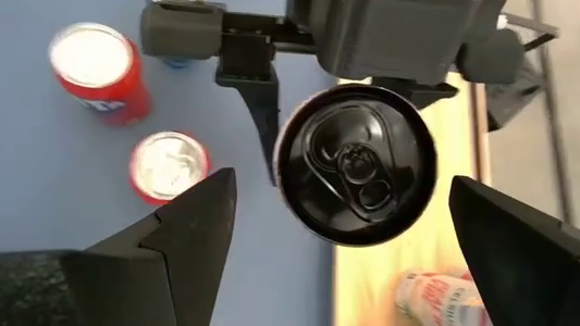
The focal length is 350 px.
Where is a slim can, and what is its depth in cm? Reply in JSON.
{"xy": [170, 161], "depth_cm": 27.6}
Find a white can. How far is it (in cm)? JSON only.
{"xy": [437, 298], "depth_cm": 32.2}
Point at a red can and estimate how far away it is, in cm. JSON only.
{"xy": [95, 55], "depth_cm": 27.5}
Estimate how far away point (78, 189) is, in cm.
35.6
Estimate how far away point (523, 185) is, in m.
1.649
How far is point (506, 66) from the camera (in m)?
0.179
